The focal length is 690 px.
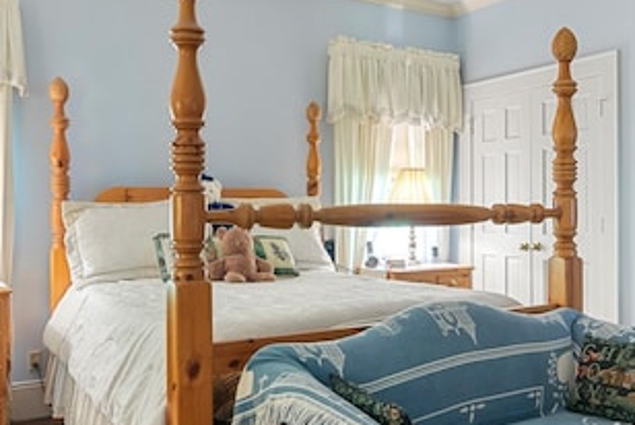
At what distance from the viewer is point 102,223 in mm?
3533

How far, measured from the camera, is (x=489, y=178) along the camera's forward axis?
5.00 m

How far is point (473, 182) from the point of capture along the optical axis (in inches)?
202

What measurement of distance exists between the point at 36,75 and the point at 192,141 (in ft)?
7.56

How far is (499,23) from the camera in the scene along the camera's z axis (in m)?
4.94

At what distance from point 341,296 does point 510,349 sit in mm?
874

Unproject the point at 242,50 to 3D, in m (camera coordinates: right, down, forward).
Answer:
(-0.47, -1.03, 4.45)

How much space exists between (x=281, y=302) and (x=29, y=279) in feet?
5.88

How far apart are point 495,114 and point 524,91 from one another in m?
0.31

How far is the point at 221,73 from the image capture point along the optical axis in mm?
4383

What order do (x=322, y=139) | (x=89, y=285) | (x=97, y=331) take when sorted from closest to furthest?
(x=97, y=331) → (x=89, y=285) → (x=322, y=139)

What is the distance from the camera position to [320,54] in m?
4.72

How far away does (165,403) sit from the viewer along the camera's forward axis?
6.49ft

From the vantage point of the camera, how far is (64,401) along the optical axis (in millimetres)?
3308

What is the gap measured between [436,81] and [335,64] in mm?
861

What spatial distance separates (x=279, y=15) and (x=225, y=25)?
391 mm

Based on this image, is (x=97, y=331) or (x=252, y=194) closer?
(x=97, y=331)

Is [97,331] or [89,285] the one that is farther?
[89,285]

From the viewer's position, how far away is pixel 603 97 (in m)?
4.15

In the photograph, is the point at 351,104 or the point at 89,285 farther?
the point at 351,104

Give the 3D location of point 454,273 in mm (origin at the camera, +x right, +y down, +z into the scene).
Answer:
(986, 436, 4830)

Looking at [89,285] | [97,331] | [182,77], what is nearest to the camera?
[182,77]

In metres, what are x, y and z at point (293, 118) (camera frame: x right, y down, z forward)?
(-0.15, -0.62, 4.62)
